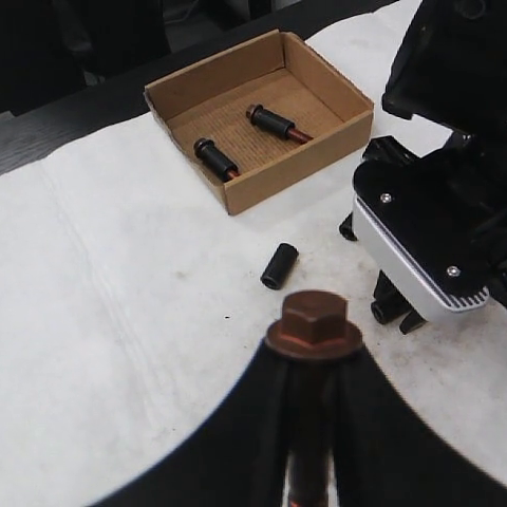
Of the rusty bolt and the box, the shallower in depth is the rusty bolt.
To fit around the box, the fingers should spread 0.164 metres.
From the rusty bolt at [314, 323] to the loose sleeve at [280, 265] it is 0.291 metres.
